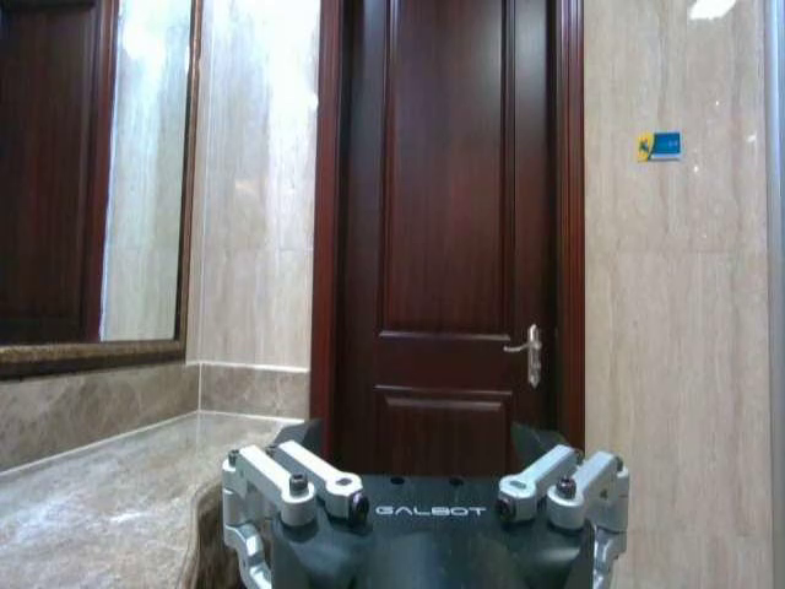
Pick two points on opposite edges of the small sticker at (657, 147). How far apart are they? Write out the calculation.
Physical span ≈ 12.2 cm
Edges: (638, 147), (681, 147)
Span in pixels = 681 - 638 = 43 px
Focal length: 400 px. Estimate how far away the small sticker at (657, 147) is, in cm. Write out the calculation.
Distance = focal length * physical span / span in pixels = 400 * 12.2 / 43 = 113.5 cm
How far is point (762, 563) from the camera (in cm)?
107.2
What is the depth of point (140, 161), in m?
1.316
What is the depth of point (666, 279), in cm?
115.0
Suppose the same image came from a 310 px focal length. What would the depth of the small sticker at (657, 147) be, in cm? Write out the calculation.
Distance = focal length * physical span / span in pixels = 310 * 12.2 / 43 = 88.0 cm
